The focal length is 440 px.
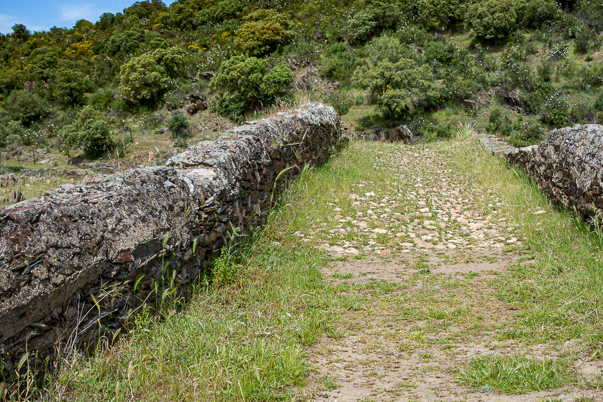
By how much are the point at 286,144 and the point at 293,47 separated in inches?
956

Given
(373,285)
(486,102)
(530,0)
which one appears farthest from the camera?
(530,0)

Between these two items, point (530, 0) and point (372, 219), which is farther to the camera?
point (530, 0)

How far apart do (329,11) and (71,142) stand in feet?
66.3

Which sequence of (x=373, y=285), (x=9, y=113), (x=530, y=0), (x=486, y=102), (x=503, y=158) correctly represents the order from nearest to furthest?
(x=373, y=285)
(x=503, y=158)
(x=486, y=102)
(x=530, y=0)
(x=9, y=113)

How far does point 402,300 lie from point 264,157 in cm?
332

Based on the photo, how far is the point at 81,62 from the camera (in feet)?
136

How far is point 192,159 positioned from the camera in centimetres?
538

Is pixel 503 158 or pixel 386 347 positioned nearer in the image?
pixel 386 347

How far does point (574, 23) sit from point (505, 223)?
77.1 ft

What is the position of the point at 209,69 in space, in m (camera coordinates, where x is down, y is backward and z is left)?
(-9.14, -31.99, 6.25)

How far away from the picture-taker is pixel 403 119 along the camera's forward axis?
19838 millimetres

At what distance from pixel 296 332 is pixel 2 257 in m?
2.10

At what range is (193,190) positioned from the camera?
15.5 feet

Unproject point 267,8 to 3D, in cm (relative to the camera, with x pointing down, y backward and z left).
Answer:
(-1631, -3838, 269)

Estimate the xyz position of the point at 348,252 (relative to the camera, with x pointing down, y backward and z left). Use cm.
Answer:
(70, -600, -66)

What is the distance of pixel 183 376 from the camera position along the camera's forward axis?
2.95m

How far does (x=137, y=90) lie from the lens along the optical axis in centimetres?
3212

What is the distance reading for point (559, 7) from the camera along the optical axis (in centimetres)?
2523

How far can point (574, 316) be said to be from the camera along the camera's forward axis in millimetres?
3627

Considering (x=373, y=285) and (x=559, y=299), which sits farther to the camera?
(x=373, y=285)

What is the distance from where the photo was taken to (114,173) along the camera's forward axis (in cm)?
442

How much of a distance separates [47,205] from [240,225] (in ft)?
8.70
